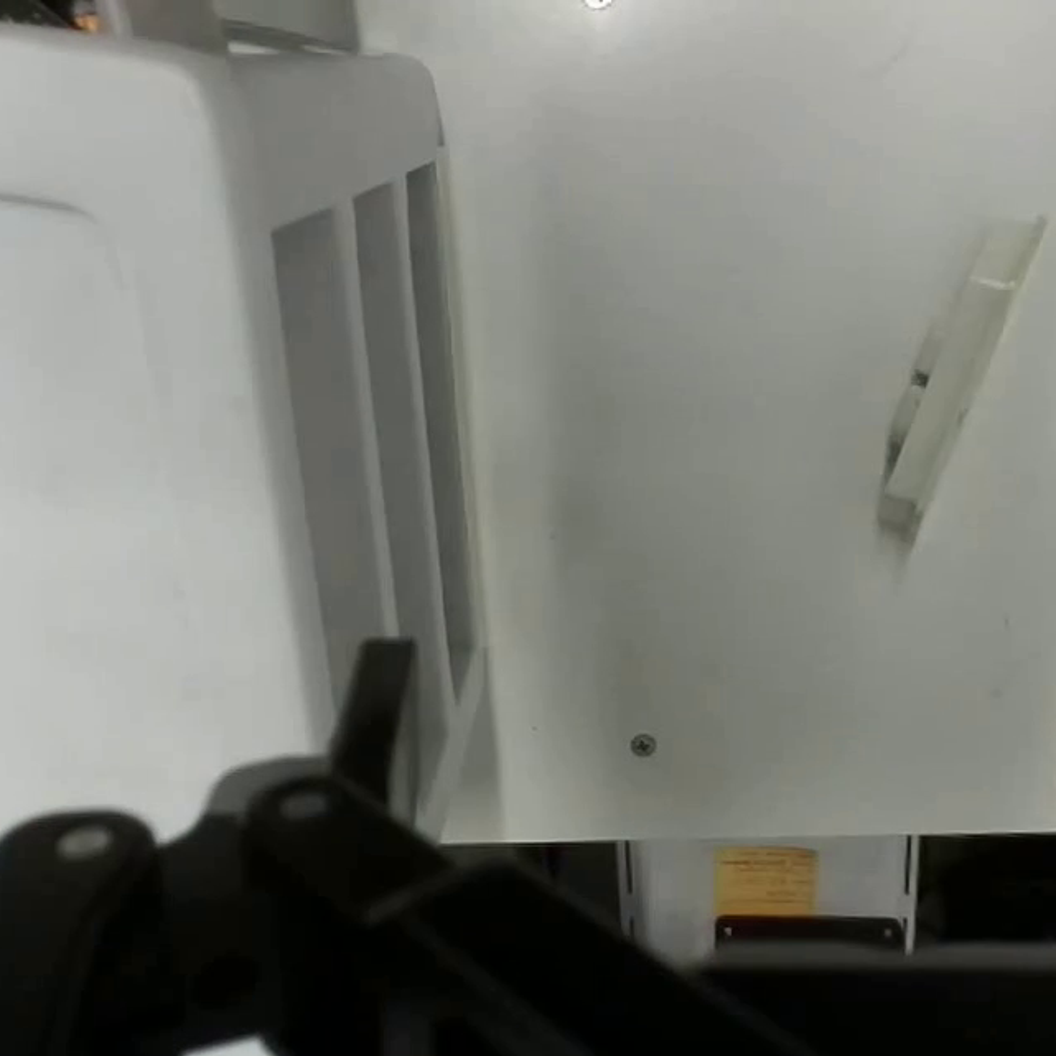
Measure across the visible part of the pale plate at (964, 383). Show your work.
Physical size: about 9.2 cm
Edges: (881, 530), (1011, 222)
Size in the image = sqrt((1011 - 881)^2 + (530 - 222)^2) = 334 px
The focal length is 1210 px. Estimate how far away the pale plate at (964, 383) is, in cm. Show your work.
Distance = focal length * physical size / size in the image = 1210 * 9.2 / 334 = 33.3 cm
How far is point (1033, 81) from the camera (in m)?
0.310
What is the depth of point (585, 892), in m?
0.433
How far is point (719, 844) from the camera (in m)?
0.416
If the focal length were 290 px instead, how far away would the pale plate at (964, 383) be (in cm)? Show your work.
Distance = focal length * physical size / size in the image = 290 * 9.2 / 334 = 8.0 cm
